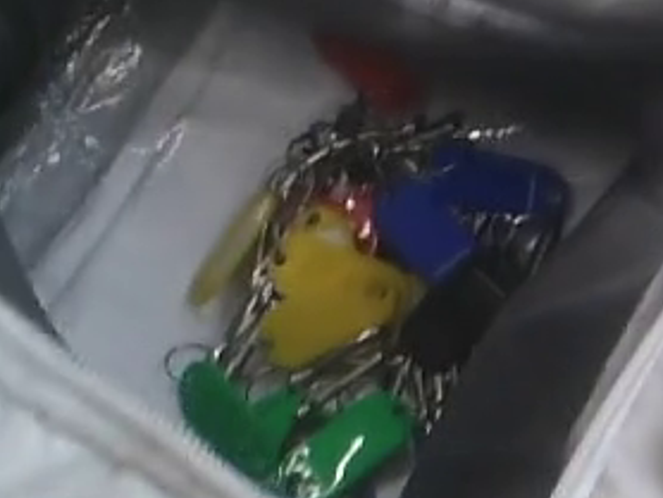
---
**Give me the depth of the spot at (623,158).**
39.5 centimetres

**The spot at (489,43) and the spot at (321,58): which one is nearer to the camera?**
the spot at (489,43)

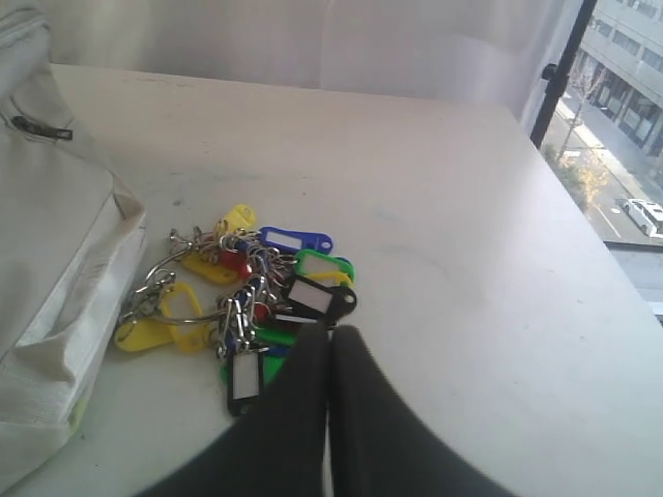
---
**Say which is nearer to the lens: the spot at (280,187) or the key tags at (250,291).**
the key tags at (250,291)

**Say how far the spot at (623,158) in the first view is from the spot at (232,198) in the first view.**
13.8 centimetres

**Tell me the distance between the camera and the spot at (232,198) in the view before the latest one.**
42.8 centimetres

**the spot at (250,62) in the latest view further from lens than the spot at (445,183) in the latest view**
yes

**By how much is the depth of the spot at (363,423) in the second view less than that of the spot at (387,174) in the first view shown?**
32.7 centimetres

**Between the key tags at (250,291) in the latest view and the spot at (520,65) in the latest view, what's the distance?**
63.6 centimetres

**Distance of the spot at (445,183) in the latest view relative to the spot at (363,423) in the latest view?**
46.5 centimetres

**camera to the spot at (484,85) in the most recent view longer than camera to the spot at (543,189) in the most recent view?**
yes

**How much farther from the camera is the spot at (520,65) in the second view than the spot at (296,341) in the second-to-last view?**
39.6 centimetres

